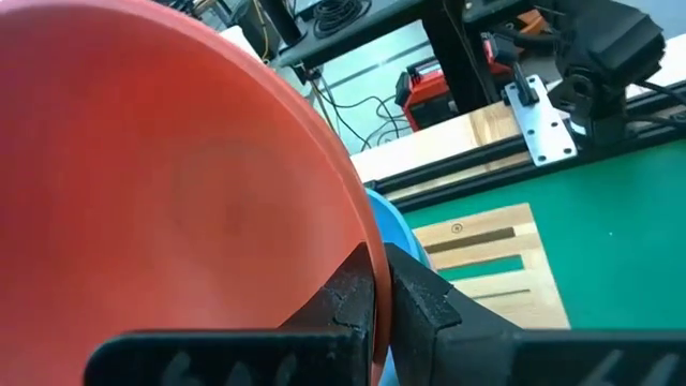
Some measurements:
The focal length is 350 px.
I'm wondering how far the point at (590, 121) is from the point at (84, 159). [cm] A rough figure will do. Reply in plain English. Looks like 48 cm.
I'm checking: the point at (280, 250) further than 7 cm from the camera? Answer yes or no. yes
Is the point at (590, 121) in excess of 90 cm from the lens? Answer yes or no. no
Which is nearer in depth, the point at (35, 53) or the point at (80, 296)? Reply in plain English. Going with the point at (35, 53).
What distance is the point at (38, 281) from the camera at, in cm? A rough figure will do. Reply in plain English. That's 13 cm.
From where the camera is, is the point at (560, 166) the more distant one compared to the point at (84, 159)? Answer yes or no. yes
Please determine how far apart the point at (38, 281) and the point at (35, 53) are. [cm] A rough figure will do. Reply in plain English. 9 cm or so.
